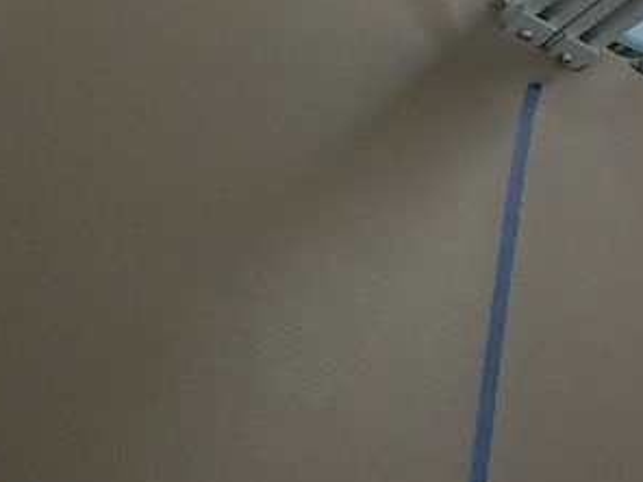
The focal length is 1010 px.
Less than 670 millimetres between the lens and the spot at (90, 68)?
Yes
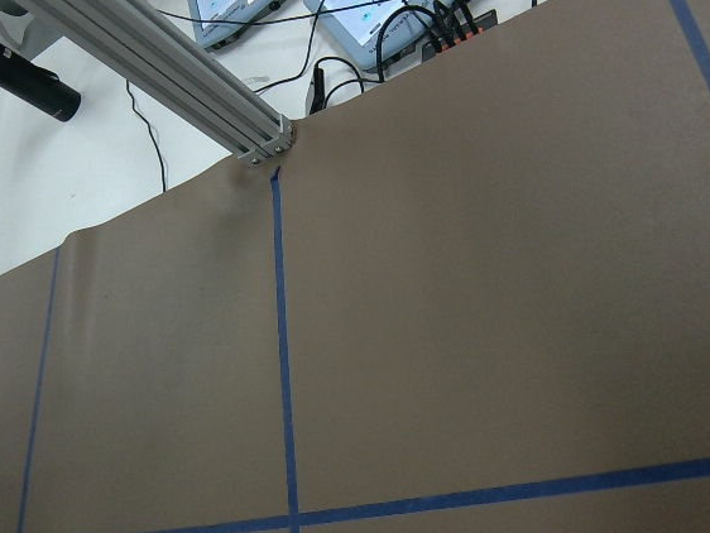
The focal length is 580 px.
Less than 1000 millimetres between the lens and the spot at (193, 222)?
Yes
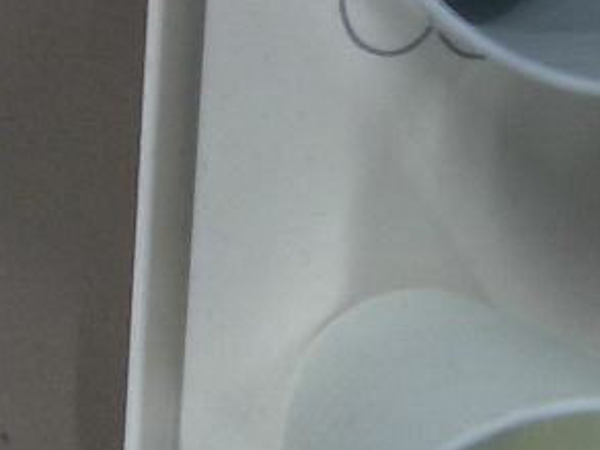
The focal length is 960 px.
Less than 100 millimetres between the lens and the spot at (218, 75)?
No
